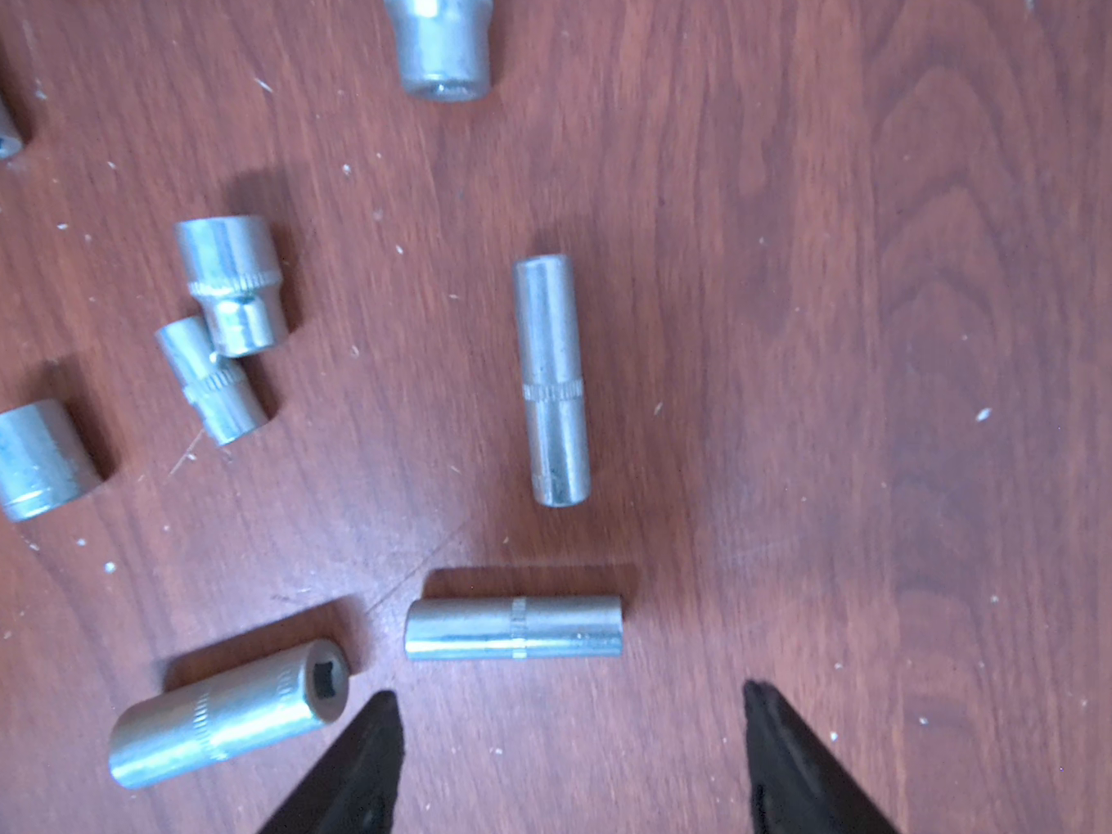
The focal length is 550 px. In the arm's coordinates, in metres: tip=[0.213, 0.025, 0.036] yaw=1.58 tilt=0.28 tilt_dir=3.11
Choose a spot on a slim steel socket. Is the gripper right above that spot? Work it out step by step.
Slim steel socket: at (281, 696)
Going straight down, the gripper lands at: (588, 655)
Error right in the picture ≈ -0.062 m
Error up in the picture ≈ -0.006 m
Picture right, in the arm's axes = (cos(yaw), sin(yaw)) = (cos(1.58), sin(1.58)) = (-0.009, 1.000)
Picture up, in the arm's axes = (-sin(yaw), cos(yaw)) = (-1.000, -0.009)
Move = error right * picture right + error up * picture up = -0.062 * (-0.009, 1.000) + (-0.006) * (-1.000, -0.009) = (0.007, -0.062) m
New position = tip + move = (0.213, 0.025) + (0.007, -0.062) = (0.220, -0.037) m
Distance to move = sqrt(0.007^2 + (-0.062)^2) = 0.062 m
Lined up (within 0.02 m)? 0.062 >= 0.02, so no
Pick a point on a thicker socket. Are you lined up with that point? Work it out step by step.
Thicker socket: at (24, 444)
Going straight down, the gripper lands at: (588, 655)
Error right in the picture ≈ -0.109 m
Error up in the picture ≈ 0.042 m
Picture right, in the arm's axes = (cos(yaw), sin(yaw)) = (cos(1.58), sin(1.58)) = (-0.009, 1.000)
Picture up, in the arm's axes = (-sin(yaw), cos(yaw)) = (-1.000, -0.009)
Move = error right * picture right + error up * picture up = -0.109 * (-0.009, 1.000) + 0.042 * (-1.000, -0.009) = (-0.041, -0.109) m
New position = tip + move = (0.213, 0.025) + (-0.041, -0.109) = (0.172, -0.084) m
Distance to move = sqrt((-0.041)^2 + (-0.109)^2) = 0.116 m
Lined up (within 0.02 m)? 0.116 >= 0.02, so no
